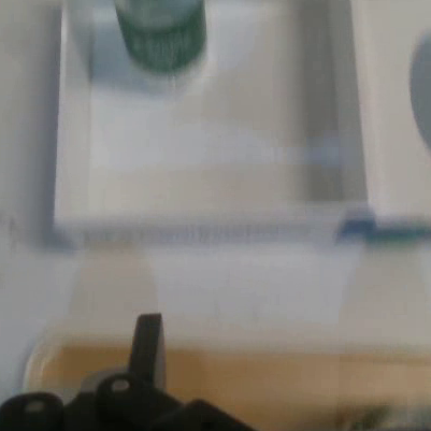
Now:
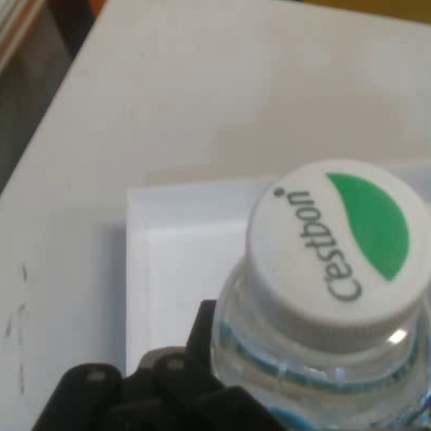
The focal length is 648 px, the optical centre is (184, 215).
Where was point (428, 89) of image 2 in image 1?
out of view
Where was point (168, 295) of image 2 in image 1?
[113, 86]
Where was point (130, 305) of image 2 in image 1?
[65, 84]
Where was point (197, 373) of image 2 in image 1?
on the gripper
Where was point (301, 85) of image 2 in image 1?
out of view
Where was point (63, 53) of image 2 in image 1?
out of view
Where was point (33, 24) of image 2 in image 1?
out of view
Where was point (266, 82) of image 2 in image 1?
out of view
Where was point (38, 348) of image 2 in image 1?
out of view
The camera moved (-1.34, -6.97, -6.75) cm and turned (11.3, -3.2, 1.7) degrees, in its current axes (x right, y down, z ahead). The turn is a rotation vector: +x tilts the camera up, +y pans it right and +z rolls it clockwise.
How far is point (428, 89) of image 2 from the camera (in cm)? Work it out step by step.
Match in image 1: out of view, so can't triangulate
Depth ≈ 65.9 cm
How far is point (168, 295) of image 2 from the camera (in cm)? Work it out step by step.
Match in image 1: (113, 86)
Lens distortion: small
Without the rotation = (113, 86) rotated by (-11.3, 3.2, -1.7) degrees = (149, 217)
Disparity in y = 217 − 295 = -78 px
Pixels from centre = 217 − 215 = 2 px
Depth = (focal length × move down − pixels from centre × move ahead) ÷ disparity = (648 × (-6.97) − 2 × (-6.75)) ÷ (-78) = (-4516.56 − (-13.5)) ÷ (-78) = -4503.06 ÷ (-78) = 57.7 cm
